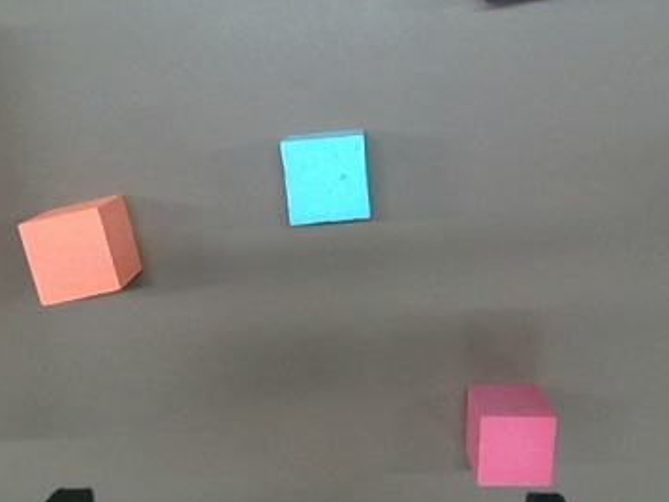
**Suppose the planner flips the frame vertically. Which side, left or right, holds the bottom block at column 510, row 418?
(A) right
(B) left**
A

**Scanning the image like a line of Arabic text, which would you come to first, the bottom block at column 510, row 418 or the blue block at column 326, row 173?
(A) the blue block
(B) the bottom block**
B

